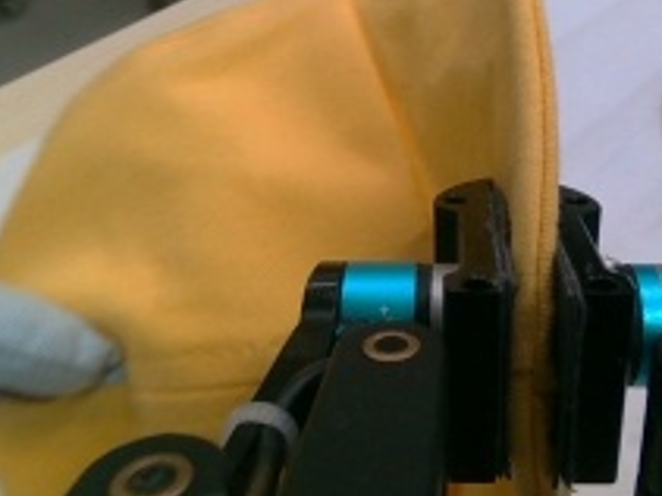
### So how far away from us is point (622, 45) in this picture? (Unit: centimeters)
It's roughly 36.6 cm from the lens.

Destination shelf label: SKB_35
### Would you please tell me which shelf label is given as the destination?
SKB_35

### Guess how far point (572, 105) is from the lens. (Unit: centimeters)
The depth is 34.4 cm.

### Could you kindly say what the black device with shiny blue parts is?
A mechanical gripper

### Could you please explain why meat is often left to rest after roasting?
Resting lets the juices settle back through the meat, so it stays moist when sliced.

### Please report the distance between the lens and the spot seen at (531, 145). (Unit: centimeters)
It's roughly 9.6 cm from the lens.

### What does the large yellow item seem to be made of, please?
It seems to be made of soft woven fabric.

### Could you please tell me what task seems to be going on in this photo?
Gripping the edge of a cloth item

